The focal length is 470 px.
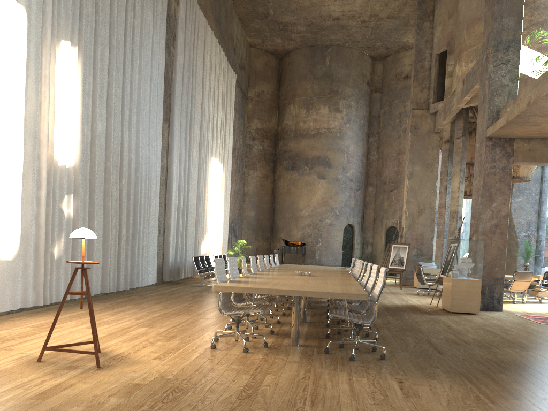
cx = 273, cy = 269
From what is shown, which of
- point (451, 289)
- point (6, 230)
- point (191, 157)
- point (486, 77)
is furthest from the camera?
point (191, 157)

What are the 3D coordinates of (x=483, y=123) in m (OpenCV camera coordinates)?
(4.73, -3.29, 10.62)

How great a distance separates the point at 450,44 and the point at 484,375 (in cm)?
1510

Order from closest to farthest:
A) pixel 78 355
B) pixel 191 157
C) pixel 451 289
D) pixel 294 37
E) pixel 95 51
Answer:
pixel 78 355
pixel 95 51
pixel 451 289
pixel 191 157
pixel 294 37

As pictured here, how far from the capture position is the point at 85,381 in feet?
12.8

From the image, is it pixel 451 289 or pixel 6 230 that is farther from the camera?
pixel 451 289

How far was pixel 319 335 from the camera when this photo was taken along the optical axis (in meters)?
6.49

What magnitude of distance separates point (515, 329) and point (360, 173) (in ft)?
59.5

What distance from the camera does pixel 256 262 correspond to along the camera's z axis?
25496 mm

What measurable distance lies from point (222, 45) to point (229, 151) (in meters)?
4.15

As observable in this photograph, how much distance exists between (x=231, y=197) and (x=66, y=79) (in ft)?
46.5

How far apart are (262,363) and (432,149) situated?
14779 mm

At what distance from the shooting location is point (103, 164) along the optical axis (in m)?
9.26

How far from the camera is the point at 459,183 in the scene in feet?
53.6

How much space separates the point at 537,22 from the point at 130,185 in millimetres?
11641

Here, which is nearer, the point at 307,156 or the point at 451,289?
the point at 451,289

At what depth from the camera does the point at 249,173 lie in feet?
81.8

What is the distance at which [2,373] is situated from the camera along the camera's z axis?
400 centimetres

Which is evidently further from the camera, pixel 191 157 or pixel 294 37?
pixel 294 37

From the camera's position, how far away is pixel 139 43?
10657mm

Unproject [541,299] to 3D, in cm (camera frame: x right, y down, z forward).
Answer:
(744, 84, 1309)

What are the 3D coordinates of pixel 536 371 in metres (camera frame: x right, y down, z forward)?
(2.80, 1.09, 5.02)

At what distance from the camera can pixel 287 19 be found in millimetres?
21387
